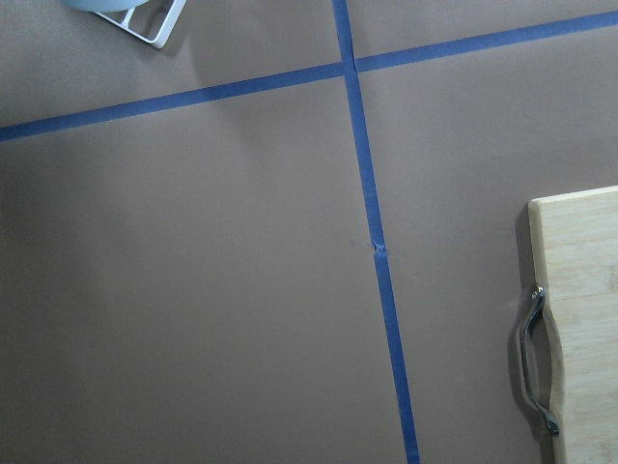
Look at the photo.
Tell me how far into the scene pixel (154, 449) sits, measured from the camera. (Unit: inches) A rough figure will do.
about 14 in
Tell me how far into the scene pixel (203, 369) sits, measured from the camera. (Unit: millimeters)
about 352 mm
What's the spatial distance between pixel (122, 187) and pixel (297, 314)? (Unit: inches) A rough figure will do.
about 6 in
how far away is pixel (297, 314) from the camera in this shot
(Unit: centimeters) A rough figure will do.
about 35 cm
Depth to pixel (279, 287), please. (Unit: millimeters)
about 344 mm
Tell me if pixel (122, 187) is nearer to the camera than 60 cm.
yes
